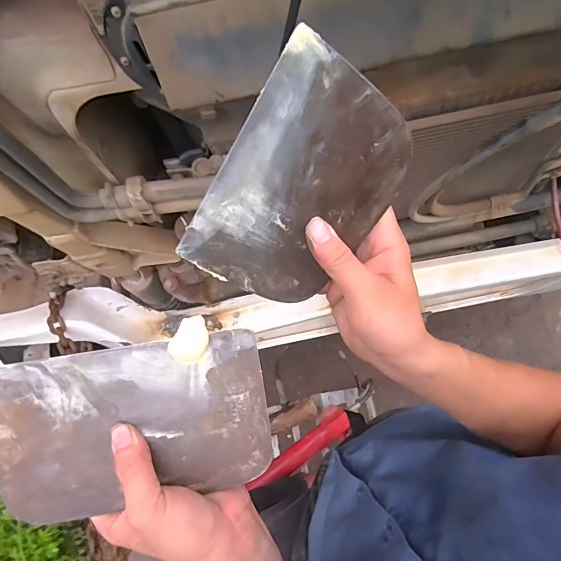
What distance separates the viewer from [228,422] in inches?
11.36

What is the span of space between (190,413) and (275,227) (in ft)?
0.477

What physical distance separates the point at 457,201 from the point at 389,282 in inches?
27.92

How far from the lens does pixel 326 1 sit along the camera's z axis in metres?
0.357

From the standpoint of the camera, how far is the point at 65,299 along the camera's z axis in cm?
104.4

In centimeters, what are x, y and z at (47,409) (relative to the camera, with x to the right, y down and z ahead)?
(-15.7, 9.1, 29.0)

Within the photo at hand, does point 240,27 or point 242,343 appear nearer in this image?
point 242,343

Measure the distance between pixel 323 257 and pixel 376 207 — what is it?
0.050 meters

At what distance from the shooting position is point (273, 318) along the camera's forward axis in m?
1.388

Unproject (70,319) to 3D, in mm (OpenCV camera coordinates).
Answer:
(-493, 103, 1035)

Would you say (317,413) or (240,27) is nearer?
(240,27)

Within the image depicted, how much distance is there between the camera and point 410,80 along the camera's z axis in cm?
59.8

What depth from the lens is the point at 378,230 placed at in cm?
28.1

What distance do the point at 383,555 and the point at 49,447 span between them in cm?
26.9

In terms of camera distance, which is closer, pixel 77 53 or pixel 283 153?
pixel 283 153

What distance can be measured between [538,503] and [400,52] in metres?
0.383

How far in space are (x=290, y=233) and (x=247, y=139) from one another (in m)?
0.065

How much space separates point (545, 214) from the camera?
1.055 metres

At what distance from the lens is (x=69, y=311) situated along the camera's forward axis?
1.039 metres

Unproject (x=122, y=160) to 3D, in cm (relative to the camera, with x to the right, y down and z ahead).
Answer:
(-23.4, -17.7, 68.0)

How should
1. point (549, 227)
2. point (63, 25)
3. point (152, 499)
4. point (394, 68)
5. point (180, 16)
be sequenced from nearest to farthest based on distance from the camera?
1. point (152, 499)
2. point (180, 16)
3. point (63, 25)
4. point (394, 68)
5. point (549, 227)

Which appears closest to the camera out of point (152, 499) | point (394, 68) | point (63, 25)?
point (152, 499)

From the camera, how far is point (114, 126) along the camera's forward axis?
2.258ft
